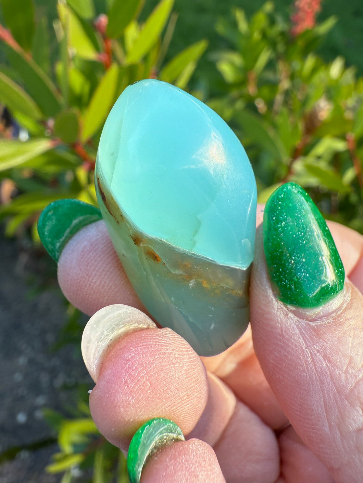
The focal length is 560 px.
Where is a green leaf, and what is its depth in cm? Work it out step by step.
Pixel: (100, 103)
Edges: (84, 141), (116, 65)
Apparent size = sqrt((116 - 84)**2 + (141 - 65)**2) = 82 px
Actual size ~ 4.0 cm
Distance from the camera = focal length * actual size / apparent size = 560 * 4.0 / 82 = 27.3 cm
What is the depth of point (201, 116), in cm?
19.8
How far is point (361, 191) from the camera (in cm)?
33.8
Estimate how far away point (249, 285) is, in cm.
21.8
